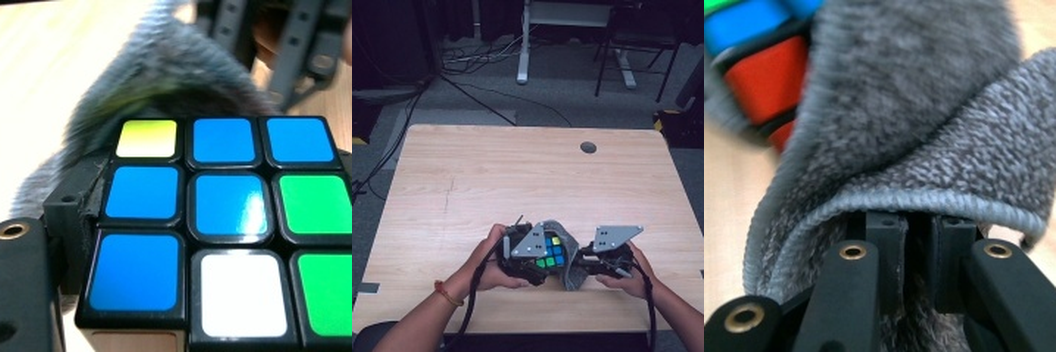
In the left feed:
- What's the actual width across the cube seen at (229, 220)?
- 1.9 cm
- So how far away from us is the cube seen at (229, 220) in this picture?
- 7.5 cm
